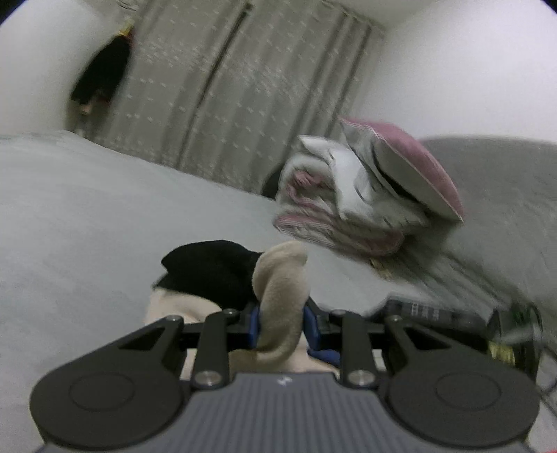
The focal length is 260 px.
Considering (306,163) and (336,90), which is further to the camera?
(336,90)

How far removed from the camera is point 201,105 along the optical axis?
205.1 cm

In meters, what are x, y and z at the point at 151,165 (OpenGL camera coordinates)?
(-0.685, 0.391, -1.181)

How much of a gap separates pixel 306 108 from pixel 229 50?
3.102 feet

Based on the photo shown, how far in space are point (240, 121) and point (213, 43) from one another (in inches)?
34.33

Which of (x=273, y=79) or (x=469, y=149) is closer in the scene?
(x=469, y=149)

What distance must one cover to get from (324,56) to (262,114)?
2.883 ft

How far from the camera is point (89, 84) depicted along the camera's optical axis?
151.7cm

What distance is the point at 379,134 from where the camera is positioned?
2.231 ft

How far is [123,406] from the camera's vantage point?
0.042 m

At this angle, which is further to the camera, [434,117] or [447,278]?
[434,117]

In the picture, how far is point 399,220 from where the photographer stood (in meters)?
0.821

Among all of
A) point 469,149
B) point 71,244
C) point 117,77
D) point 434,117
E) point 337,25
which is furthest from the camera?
point 337,25

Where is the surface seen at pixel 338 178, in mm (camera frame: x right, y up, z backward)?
(180, 210, -847)

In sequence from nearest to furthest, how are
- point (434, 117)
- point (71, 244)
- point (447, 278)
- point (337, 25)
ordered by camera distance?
1. point (71, 244)
2. point (447, 278)
3. point (434, 117)
4. point (337, 25)

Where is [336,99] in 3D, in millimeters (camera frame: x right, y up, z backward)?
(502, 1370, -2227)

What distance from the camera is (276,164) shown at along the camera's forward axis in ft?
7.683

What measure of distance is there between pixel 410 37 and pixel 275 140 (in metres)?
1.655

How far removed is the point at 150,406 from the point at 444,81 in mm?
1794

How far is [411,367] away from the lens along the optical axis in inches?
2.38

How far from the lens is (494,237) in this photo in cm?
57.8

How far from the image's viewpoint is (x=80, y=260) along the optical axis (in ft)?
0.959

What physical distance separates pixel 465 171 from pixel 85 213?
1.205 meters
